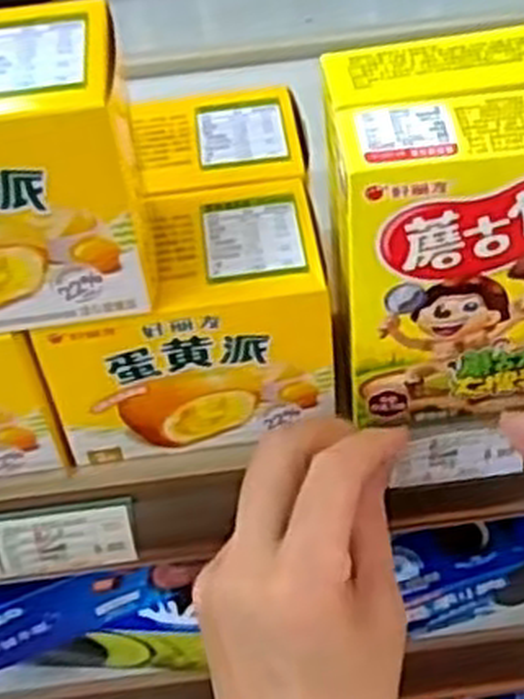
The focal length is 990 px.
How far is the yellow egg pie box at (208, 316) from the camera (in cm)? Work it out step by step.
Edges: (30, 343), (330, 297)
Real span ≈ 11.9 cm
Apparent span = √((330 − 30)² + (343 − 297)²) = 304 px
Distance from the camera = focal length × real span ÷ apparent span = 990 × 11.9 ÷ 304 = 38.8 cm
